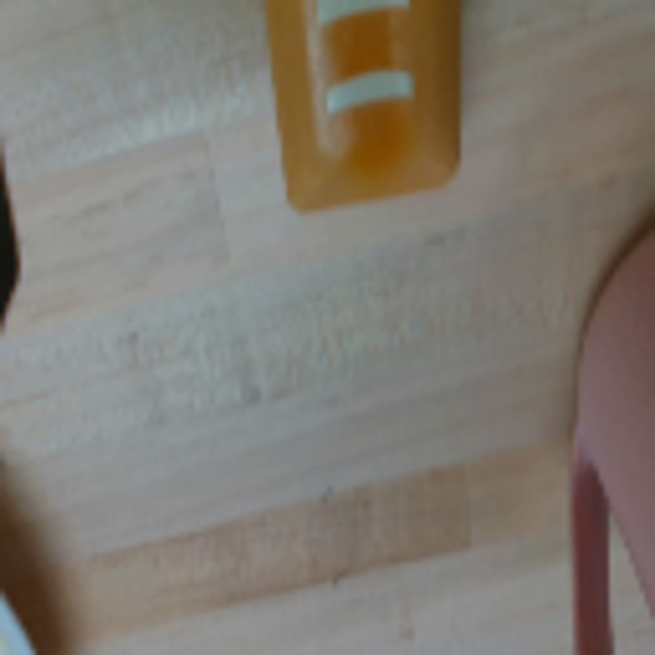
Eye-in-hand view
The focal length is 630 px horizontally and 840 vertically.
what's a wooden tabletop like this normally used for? putting things on
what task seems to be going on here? can't tell, maybe handling tabletop items
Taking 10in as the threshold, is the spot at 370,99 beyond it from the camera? no
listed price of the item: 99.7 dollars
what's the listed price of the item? the listed price is 99.7 dollars.
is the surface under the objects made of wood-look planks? yes, it is
